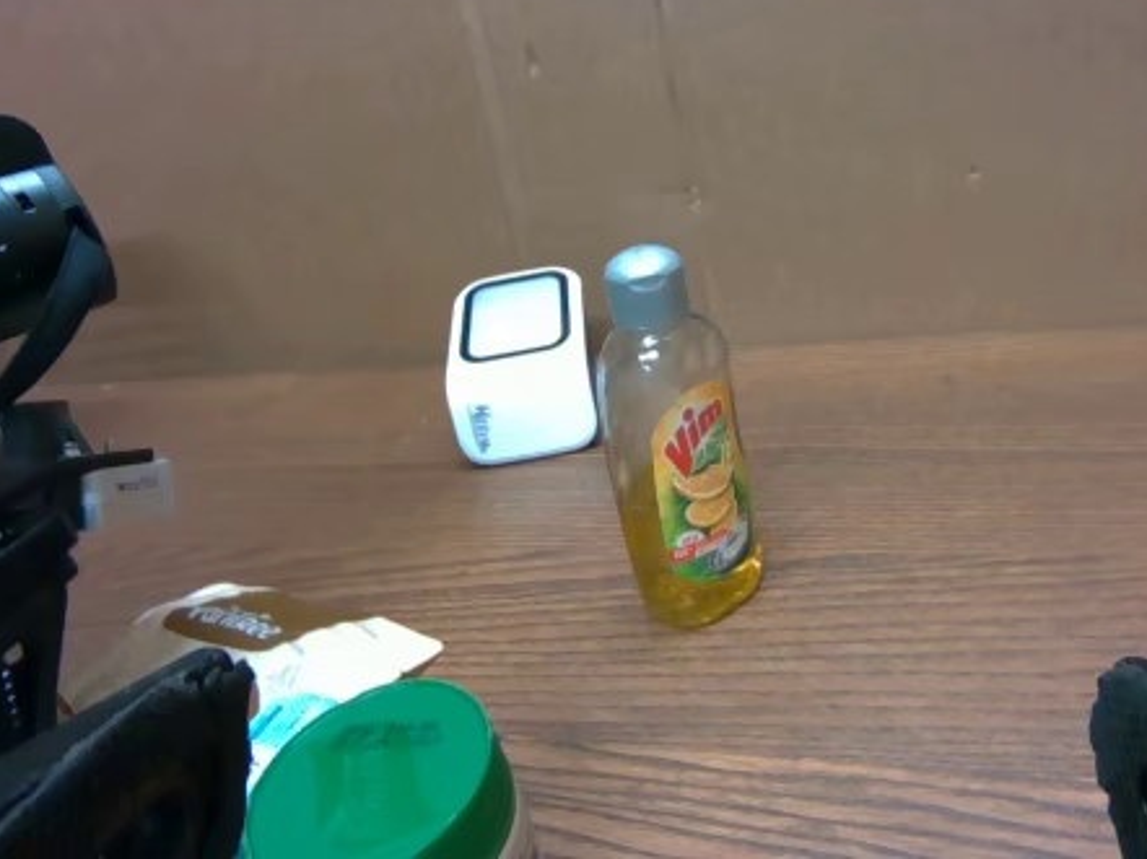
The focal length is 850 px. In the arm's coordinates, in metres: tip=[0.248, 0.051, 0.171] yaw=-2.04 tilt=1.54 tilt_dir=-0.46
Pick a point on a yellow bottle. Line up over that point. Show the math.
Yellow bottle: pixel (663, 364)
Spot straight below the gripper: below the picture
Offset right in the picture ~ -0.024 m
Offset up in the picture ~ 0.230 m
Picture right, in the arm's axes = (cos(yaw), sin(yaw)) = (cos(-2.04), sin(-2.04)) = (-0.452, -0.892)
Picture up, in the arm's axes = (-sin(yaw), cos(yaw)) = (0.892, -0.452)
Move = offset right * picture right + offset up * picture up = -0.024 * (-0.452, -0.892) + 0.230 * (0.892, -0.452) = (0.216, -0.083) m
New position = tip + move = (0.248, 0.051) + (0.216, -0.083) = (0.464, -0.032) m
Length of the move = sqrt(0.216**2 + (-0.083)**2) = 0.231 m
Lined up before the move (within 0.02 m)? 0.231 >= 0.02, so no
